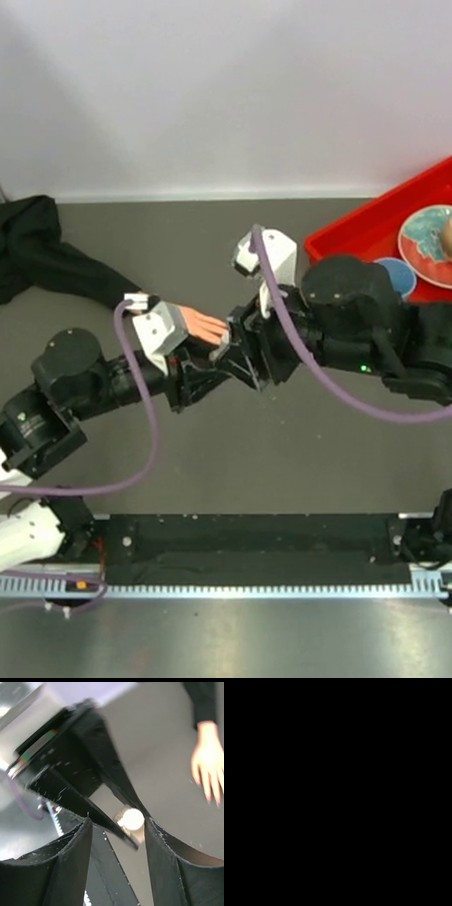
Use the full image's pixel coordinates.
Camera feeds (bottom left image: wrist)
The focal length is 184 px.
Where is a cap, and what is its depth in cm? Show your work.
Pixel: (132, 818)
Opposite edges: (125, 812), (141, 827)
Size in pixels = √((141 - 125)² + (827 - 812)²) = 22 px
Physical size ≈ 1.9 cm
Depth = focal length × physical size / size in pixels = 184 × 1.9 / 22 = 15.9 cm
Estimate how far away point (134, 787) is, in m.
0.550
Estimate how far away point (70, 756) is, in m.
0.140
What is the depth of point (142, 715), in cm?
61.4
